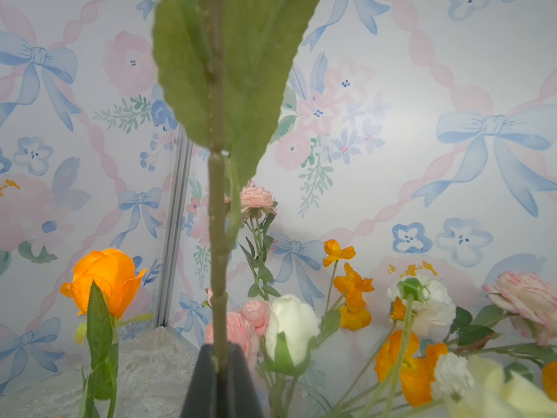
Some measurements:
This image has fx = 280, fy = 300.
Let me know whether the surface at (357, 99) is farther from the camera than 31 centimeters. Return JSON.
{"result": true}
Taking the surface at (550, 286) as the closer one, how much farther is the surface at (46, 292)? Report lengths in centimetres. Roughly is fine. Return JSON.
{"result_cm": 19}
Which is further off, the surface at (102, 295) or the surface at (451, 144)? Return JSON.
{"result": "surface at (451, 144)"}
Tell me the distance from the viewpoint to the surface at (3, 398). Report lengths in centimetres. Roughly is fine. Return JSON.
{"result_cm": 48}
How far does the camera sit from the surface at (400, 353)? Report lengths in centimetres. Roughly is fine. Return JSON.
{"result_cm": 32}
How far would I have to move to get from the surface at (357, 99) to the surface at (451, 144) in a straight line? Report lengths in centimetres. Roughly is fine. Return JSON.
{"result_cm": 18}
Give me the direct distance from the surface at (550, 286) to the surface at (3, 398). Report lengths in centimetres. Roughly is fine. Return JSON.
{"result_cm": 93}
